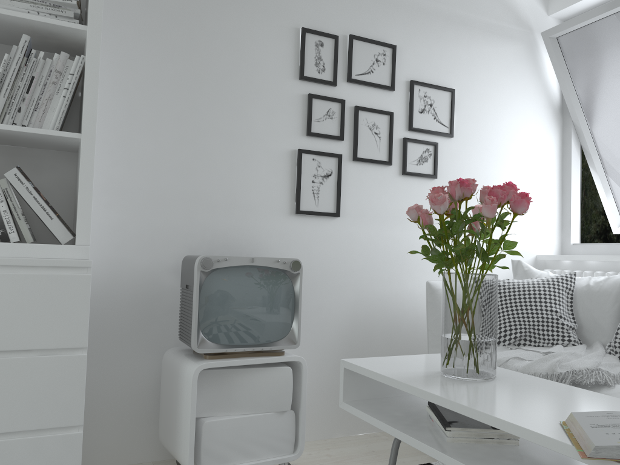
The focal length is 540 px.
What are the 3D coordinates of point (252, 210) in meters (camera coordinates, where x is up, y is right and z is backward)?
(0.10, -0.26, -2.42)

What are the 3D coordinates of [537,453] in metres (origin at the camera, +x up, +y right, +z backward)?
(-0.56, 0.58, -1.36)

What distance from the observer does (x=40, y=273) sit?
1.65 metres

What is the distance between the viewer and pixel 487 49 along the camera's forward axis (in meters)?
3.07

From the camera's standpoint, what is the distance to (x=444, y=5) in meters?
2.94

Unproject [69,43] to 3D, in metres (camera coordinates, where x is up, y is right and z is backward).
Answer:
(0.70, -0.88, -1.97)

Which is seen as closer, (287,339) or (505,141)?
(287,339)

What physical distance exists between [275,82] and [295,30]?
0.92ft

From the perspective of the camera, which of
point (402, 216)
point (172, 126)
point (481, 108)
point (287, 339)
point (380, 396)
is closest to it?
point (380, 396)

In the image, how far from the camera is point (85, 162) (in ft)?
6.03

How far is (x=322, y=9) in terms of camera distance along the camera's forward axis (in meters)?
2.61

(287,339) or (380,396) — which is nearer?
(380,396)

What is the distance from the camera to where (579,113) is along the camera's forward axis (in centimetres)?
322

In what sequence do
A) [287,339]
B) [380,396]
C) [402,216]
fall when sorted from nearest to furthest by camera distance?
[380,396] < [287,339] < [402,216]

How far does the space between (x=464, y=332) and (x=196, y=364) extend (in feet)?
3.03

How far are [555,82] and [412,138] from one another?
1.18 m

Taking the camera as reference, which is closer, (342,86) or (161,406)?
(161,406)

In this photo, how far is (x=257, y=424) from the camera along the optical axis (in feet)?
6.52

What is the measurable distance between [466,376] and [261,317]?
2.61 feet

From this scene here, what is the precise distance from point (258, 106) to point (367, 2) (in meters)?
0.84

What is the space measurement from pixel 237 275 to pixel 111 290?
55 centimetres

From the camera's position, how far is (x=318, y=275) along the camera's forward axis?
8.38 ft

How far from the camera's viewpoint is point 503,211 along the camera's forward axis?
10.1ft
